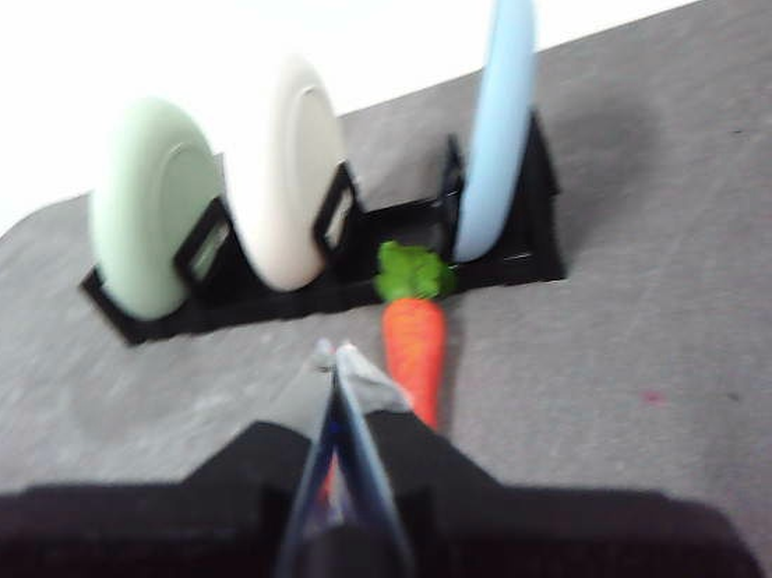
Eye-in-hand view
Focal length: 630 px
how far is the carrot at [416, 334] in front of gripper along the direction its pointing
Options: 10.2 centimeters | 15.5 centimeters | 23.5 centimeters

23.5 centimeters

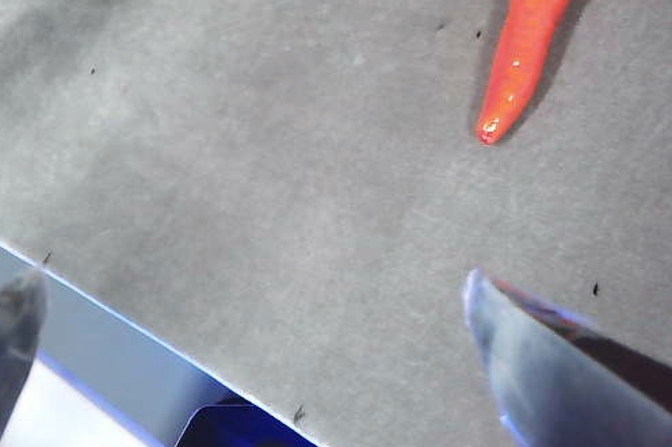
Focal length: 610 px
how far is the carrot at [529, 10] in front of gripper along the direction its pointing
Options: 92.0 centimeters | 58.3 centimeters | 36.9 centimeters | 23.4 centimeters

23.4 centimeters

